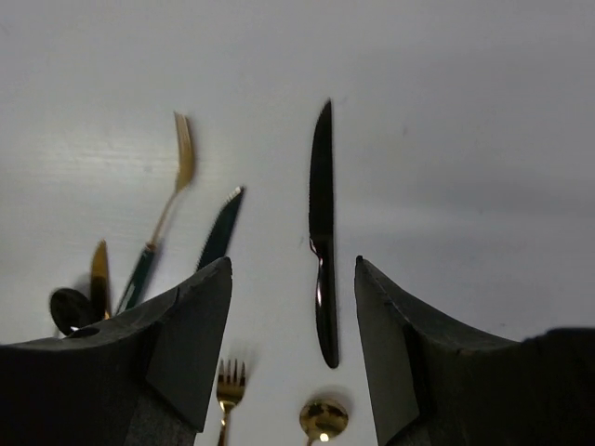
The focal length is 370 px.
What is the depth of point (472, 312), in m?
0.303
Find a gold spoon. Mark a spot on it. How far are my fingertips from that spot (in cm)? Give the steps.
Where the fingertips would meet: at (292, 266), depth ≈ 14.9 cm
Gold spoon: at (323, 417), depth ≈ 30.8 cm
Ahead = object depth − fingertip depth = 30.8 − 14.9 = 15.9 cm
Right of the fingertips ≈ 2.1 cm
Down from the fingertips ≈ 14.9 cm
Straight-line distance = √(ahead² + right² + down²) = √(15.9² + 2.1² + 14.9²) = 21.9 cm
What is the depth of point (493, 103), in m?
0.281
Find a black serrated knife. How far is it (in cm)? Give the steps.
Position in the image: (321, 217)
Edges: (319, 117), (326, 361)
Apparent span = √((326 − 319)² + (361 − 117)²) = 244 px
True span ≈ 19.8 cm
Depth = focal length × true span ÷ apparent span = 370 × 19.8 ÷ 244 = 30.0 cm
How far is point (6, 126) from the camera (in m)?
0.279
